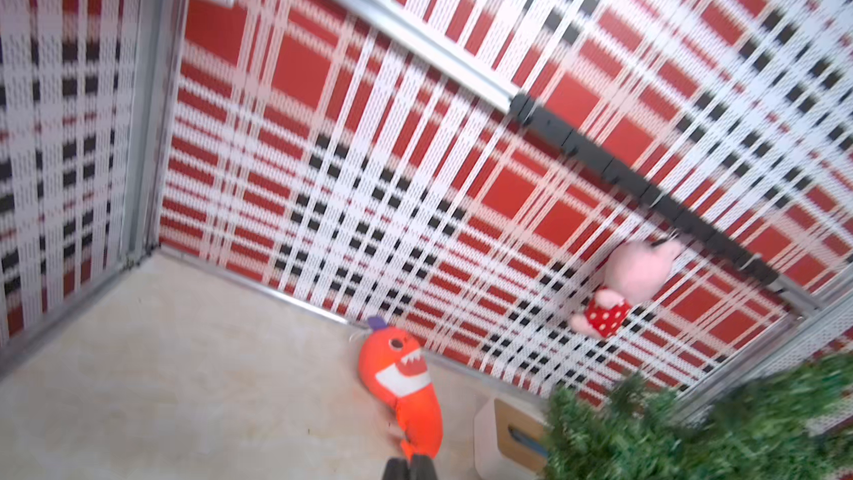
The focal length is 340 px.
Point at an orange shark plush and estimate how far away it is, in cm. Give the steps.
Position in the image: (393, 368)
Endpoints: (376, 396), (430, 378)
Size in pixels = √((430 - 376)² + (396 - 378)²) = 57 px
True size ≈ 8.6 cm
Depth = focal length × true size / size in pixels = 340 × 8.6 / 57 = 51.3 cm
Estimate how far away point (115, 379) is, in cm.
39.7
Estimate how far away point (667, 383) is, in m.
0.826
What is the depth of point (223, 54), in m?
0.464
